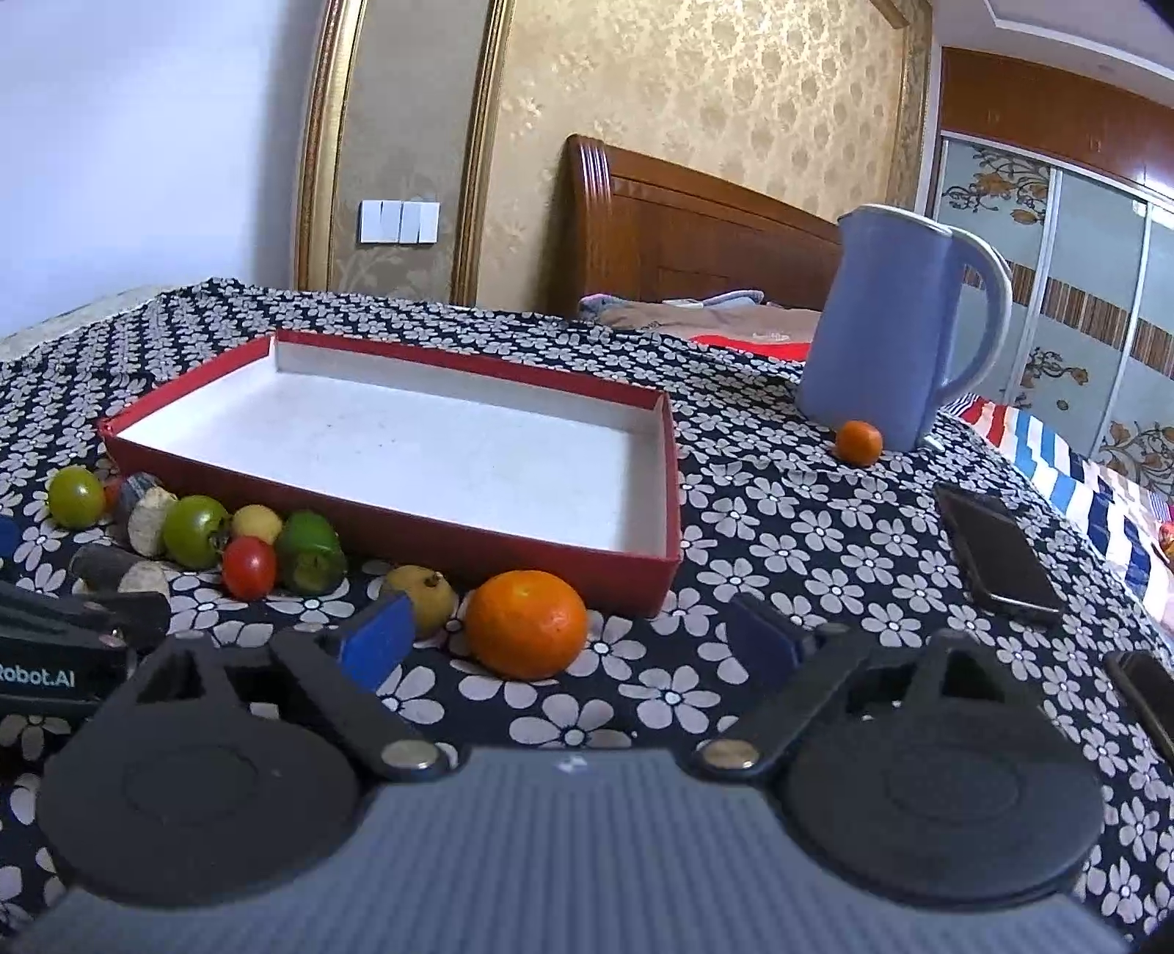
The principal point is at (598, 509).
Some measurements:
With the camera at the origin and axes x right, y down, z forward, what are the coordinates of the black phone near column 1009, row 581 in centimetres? (28.4, 7.5, 26.4)
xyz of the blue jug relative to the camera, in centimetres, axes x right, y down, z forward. (29.5, -10.2, 45.7)
